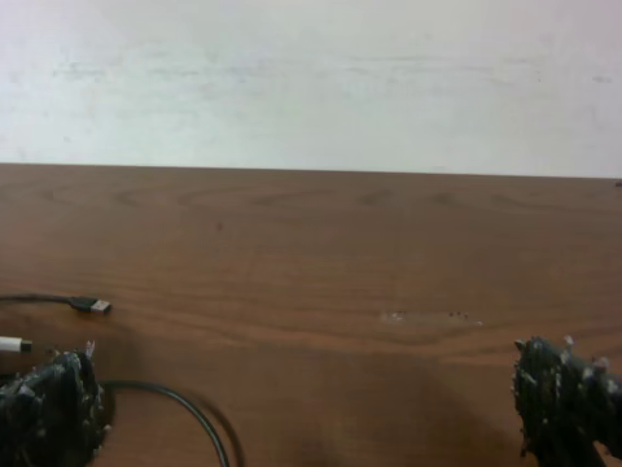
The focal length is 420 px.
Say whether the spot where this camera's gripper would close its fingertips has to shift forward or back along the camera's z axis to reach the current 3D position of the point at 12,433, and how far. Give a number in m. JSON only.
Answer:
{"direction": "back", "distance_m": 0.028}

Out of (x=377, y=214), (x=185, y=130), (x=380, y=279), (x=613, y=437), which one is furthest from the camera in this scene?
(x=185, y=130)

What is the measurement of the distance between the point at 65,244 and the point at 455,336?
16.24 inches

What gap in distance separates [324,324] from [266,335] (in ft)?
0.159

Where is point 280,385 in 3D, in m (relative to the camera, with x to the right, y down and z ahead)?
(-0.022, 0.107, 0.296)

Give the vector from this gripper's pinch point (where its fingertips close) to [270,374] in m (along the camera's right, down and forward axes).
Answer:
(-0.027, 0.068, 0.210)

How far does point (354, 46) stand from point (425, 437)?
0.449 m

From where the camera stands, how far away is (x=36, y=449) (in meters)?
0.076

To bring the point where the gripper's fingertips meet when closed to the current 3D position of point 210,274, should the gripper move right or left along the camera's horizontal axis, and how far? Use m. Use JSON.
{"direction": "left", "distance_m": 0.095}

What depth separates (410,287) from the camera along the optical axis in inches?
15.16

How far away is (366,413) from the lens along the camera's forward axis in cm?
27.6

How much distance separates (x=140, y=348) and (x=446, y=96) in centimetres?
46.2

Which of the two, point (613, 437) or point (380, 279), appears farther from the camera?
point (380, 279)

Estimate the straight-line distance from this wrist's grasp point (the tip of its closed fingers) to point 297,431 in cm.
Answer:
19.3

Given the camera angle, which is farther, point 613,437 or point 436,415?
point 436,415

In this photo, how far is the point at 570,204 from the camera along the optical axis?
51.4cm

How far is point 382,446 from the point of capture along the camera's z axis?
0.841 feet

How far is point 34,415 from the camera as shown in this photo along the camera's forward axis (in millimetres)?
72

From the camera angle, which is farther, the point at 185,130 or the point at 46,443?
the point at 185,130

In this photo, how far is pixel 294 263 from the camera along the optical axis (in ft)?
1.378

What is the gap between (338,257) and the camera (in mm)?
428

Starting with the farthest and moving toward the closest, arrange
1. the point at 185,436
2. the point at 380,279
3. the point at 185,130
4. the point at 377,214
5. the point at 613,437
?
the point at 185,130 → the point at 377,214 → the point at 380,279 → the point at 185,436 → the point at 613,437

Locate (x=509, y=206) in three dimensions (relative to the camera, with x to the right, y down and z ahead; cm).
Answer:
(23.9, -3.2, 51.1)

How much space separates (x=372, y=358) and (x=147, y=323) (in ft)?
0.616

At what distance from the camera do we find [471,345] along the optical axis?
1.064ft

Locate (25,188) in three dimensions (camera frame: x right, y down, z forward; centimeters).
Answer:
(-41.0, -6.4, 58.7)

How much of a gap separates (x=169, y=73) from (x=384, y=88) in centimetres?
29.3
